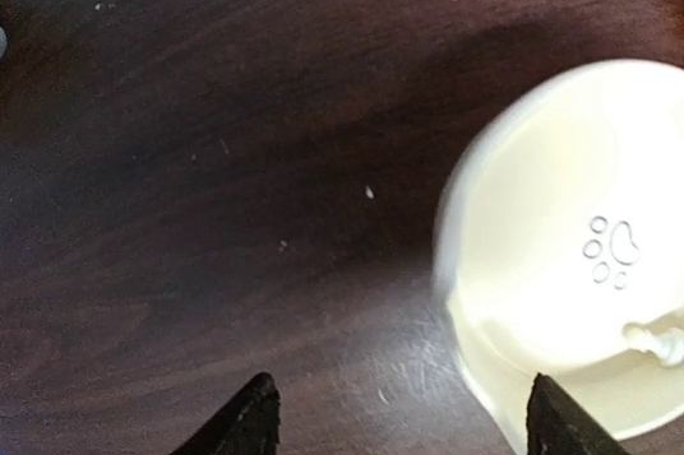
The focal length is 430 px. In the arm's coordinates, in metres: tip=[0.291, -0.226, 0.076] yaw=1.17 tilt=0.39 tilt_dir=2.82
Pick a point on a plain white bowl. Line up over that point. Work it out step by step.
Plain white bowl: at (615, 203)
Spot straight below the gripper: (410, 310)
Gap right in the image ≈ 0.073 m
Gap up in the image ≈ 0.042 m
Image right, in the arm's axes = (cos(yaw), sin(yaw)) = (cos(1.17), sin(1.17)) = (0.390, 0.921)
Image up, in the arm's axes = (-sin(yaw), cos(yaw)) = (-0.921, 0.390)
Move = gap right × image right + gap up × image up = 0.073 × (0.390, 0.921) + 0.042 × (-0.921, 0.390) = (-0.010, 0.084) m
Goal = tip + move = (0.291, -0.226) + (-0.010, 0.084) = (0.281, -0.142) m
Distance to move = √((-0.010)² + 0.084²) = 0.085 m
Lined up before the move (within 0.02 m)? 0.085 ≥ 0.02, so no
